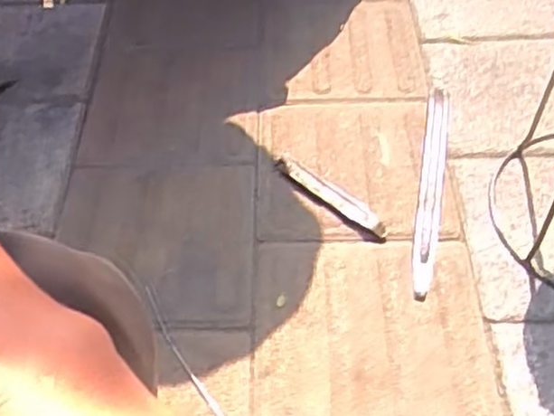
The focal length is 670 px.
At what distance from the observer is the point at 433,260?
0.77 meters

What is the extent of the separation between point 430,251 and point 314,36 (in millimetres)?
430

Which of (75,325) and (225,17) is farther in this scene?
(225,17)

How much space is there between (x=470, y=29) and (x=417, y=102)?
0.643ft

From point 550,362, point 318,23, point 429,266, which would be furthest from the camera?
point 318,23

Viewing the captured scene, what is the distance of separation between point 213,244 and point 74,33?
0.50 m

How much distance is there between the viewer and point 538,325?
2.349 ft

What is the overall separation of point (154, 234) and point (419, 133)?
0.37m

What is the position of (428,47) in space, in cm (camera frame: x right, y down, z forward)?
(23.0, -24.3, 101.8)

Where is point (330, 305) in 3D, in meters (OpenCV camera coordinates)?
(0.059, 0.107, 0.736)

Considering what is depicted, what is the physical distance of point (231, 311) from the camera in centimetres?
74.6

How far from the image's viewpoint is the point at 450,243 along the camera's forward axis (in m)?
0.79

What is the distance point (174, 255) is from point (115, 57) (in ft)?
1.26

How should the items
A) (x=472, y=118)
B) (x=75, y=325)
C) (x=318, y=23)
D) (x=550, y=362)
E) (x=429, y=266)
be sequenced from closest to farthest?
(x=75, y=325), (x=550, y=362), (x=429, y=266), (x=472, y=118), (x=318, y=23)

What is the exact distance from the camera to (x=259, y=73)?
1.01 metres

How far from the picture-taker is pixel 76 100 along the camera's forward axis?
958 mm

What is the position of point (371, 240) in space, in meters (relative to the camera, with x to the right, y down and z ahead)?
(0.113, 0.038, 0.798)

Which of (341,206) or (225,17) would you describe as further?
(225,17)

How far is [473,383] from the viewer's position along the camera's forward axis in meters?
0.68

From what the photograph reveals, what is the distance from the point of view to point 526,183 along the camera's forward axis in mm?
846

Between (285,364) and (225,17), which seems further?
(225,17)

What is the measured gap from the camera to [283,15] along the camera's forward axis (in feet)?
3.50

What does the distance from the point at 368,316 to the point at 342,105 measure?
34.5 centimetres
